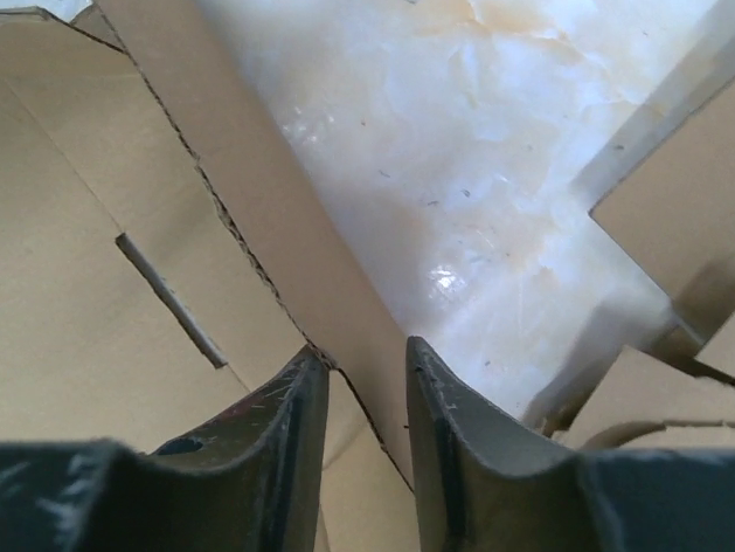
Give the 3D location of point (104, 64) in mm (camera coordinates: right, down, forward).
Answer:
(-83, -67, 162)

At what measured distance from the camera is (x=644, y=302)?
18.8 centimetres

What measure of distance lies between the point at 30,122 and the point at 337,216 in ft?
0.348

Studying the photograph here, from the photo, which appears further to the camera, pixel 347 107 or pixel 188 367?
pixel 188 367

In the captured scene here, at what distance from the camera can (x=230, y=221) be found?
17.0 centimetres

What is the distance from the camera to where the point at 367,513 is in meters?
0.202

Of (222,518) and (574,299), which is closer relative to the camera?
(222,518)

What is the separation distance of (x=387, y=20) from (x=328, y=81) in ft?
0.088

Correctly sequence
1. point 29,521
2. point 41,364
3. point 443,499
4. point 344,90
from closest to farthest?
1. point 29,521
2. point 443,499
3. point 344,90
4. point 41,364

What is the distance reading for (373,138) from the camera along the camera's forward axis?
0.173 meters

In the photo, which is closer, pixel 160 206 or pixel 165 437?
pixel 160 206

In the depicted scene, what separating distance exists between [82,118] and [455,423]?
15.9 cm

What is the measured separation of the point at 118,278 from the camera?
0.186 meters

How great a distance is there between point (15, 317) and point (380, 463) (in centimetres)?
14.8

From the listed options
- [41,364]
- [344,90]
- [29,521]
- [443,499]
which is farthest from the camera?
[41,364]

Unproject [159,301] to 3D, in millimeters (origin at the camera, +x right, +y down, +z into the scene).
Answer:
(-77, 9, 189)

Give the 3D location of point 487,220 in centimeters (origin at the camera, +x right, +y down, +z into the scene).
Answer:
(4.3, -2.0, 18.0)

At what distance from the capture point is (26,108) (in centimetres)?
16.8

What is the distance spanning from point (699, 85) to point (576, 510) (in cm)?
18.5

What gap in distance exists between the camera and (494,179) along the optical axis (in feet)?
0.578

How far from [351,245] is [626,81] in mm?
109

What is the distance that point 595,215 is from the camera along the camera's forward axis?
16.2 centimetres

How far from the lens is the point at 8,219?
179 millimetres
